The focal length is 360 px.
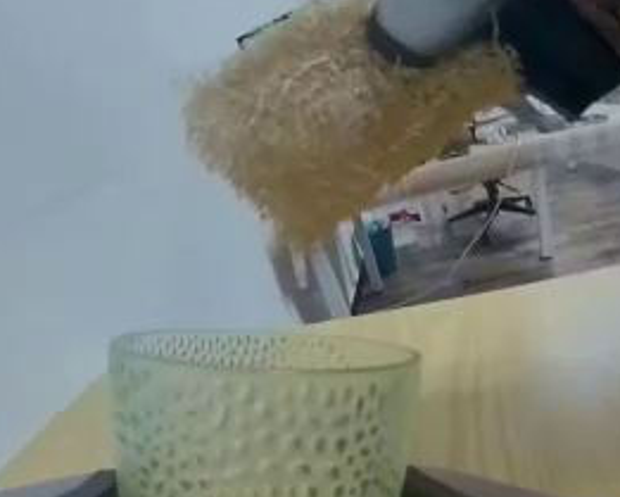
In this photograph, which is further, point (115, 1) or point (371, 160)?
point (115, 1)

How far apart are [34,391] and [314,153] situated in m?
0.436

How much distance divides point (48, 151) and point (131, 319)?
284mm

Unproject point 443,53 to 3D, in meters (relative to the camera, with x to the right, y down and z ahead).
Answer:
(0.042, -0.060, 0.105)

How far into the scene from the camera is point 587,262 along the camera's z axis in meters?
1.637

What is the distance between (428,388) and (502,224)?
2396 mm

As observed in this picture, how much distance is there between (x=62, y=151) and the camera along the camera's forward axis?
0.452 meters

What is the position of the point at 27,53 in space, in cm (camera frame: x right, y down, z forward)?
(-41.1, -31.3, 41.5)

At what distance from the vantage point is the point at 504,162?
0.799 m

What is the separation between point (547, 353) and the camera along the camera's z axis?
0.739 ft

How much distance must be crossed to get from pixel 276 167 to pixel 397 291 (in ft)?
6.350

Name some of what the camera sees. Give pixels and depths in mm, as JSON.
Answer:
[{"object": "scrubber", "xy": [326, 124], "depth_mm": 106}]

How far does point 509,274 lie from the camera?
1.773 metres

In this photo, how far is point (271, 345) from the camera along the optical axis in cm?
10.2

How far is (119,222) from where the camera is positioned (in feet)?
1.740

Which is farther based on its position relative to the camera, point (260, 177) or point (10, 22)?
point (10, 22)

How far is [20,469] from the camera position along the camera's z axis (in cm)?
24.7

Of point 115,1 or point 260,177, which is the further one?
point 115,1
